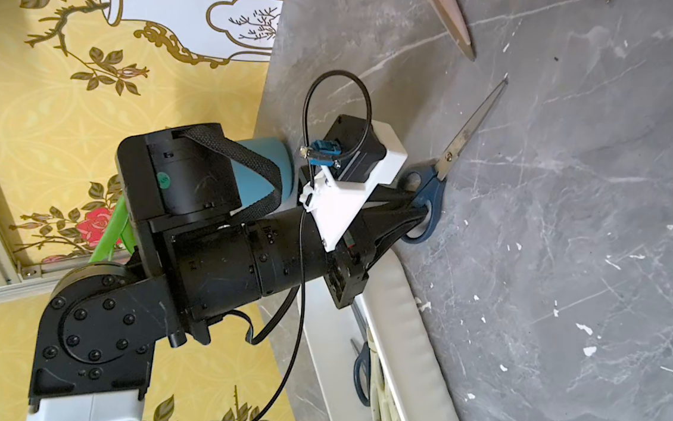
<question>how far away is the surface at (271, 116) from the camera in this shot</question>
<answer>Approx. 657 mm</answer>
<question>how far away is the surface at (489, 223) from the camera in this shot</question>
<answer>Approx. 305 mm</answer>
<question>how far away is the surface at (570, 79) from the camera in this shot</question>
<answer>Approx. 237 mm</answer>
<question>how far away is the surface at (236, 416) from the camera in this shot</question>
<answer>Approx. 796 mm</answer>
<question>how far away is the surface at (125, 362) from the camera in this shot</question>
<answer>Approx. 252 mm</answer>
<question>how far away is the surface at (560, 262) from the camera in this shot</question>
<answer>Approx. 257 mm</answer>
